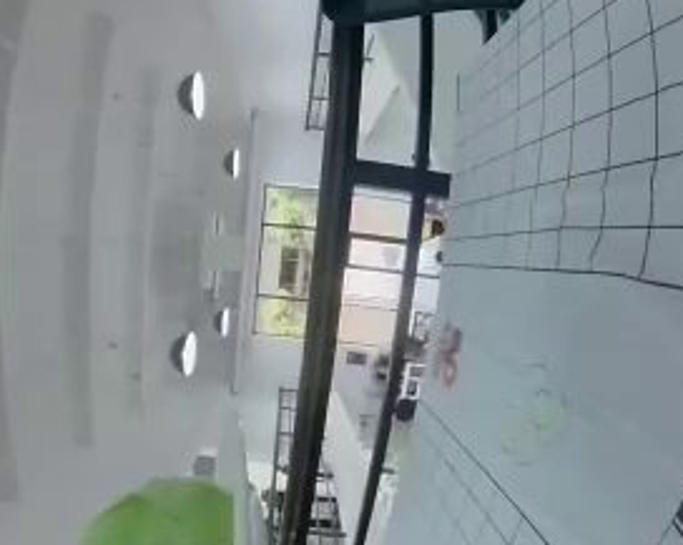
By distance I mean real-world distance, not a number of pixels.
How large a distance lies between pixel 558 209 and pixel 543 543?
402 millimetres

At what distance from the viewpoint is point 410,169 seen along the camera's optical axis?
950 mm

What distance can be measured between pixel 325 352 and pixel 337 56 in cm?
72.2

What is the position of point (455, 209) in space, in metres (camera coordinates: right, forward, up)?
(0.236, 0.808, 0.132)

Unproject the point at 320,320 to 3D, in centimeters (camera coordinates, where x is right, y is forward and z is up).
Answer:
(-4.9, 89.7, -11.1)

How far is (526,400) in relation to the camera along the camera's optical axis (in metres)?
0.48

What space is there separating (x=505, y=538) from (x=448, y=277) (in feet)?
1.66

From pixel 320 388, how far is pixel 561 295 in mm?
599

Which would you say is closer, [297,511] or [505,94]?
[505,94]

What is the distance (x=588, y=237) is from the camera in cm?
42.2

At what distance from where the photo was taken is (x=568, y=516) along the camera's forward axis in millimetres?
340

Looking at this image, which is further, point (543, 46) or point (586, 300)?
point (543, 46)

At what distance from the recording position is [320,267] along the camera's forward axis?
90.6 cm

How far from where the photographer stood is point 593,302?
15.66 inches

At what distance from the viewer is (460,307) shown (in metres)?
0.72

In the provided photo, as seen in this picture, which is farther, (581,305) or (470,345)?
(470,345)

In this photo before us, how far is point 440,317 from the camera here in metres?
0.81
